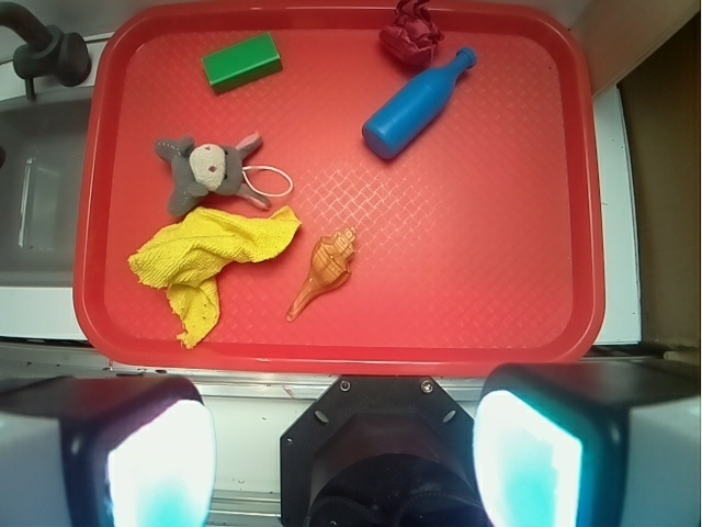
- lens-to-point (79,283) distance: 277 millimetres
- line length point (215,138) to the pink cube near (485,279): No pink cube in view
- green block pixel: (241,62)
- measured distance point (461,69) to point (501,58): 53 millimetres
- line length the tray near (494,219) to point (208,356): 246 millimetres
